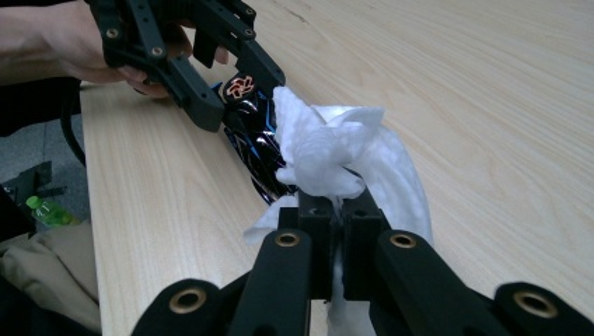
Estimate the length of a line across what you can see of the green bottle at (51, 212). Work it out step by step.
Actual size ≈ 6.2 cm
Edges: (45, 224), (56, 205)
Size in the image = √((56 - 45)² + (224 - 205)²) = 22 px
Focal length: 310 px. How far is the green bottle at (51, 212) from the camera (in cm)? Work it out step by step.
Depth = focal length · actual size / size in the image = 310 · 6.2 / 22 = 87.4 cm
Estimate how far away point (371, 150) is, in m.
0.10
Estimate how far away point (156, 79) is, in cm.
17.5
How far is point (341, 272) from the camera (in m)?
0.08
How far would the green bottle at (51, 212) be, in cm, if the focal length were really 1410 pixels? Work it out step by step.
Depth = focal length · actual size / size in the image = 1410 · 6.2 / 22 = 397.4 cm
